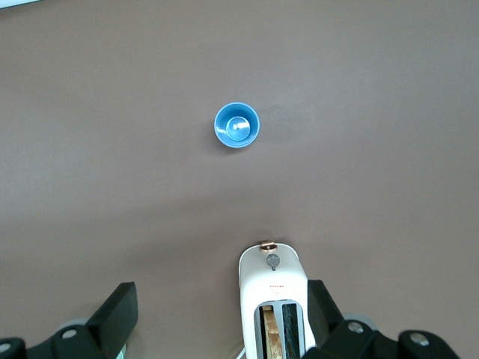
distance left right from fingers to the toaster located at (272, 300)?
right: 2.8in
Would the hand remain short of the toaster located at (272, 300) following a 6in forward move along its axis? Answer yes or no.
yes
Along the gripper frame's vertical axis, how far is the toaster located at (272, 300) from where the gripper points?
down: 7.7in
